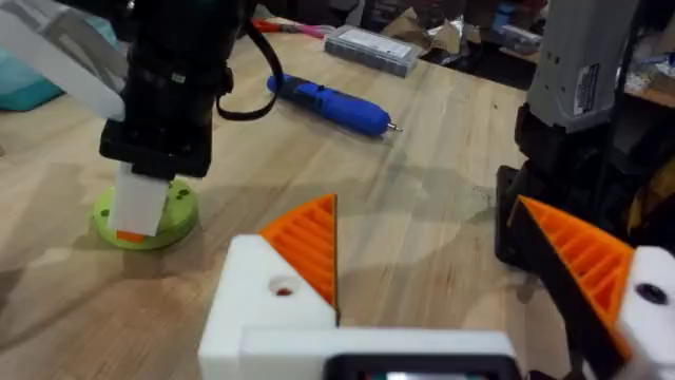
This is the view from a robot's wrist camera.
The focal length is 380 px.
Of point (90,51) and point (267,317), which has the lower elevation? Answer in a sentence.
It's point (90,51).
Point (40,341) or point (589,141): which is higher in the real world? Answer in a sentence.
Point (589,141) is higher.
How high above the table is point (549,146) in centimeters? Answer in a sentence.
It's 12.4 cm up.
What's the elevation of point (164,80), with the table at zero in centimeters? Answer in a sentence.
Its height is 17.1 cm.
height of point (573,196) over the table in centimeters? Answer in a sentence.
Its height is 8.4 cm.
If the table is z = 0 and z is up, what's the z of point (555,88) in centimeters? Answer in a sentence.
Its height is 17.4 cm.
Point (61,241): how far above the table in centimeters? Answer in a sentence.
Its height is 0.0 cm.
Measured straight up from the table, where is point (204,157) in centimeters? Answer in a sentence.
It's 12.6 cm up.
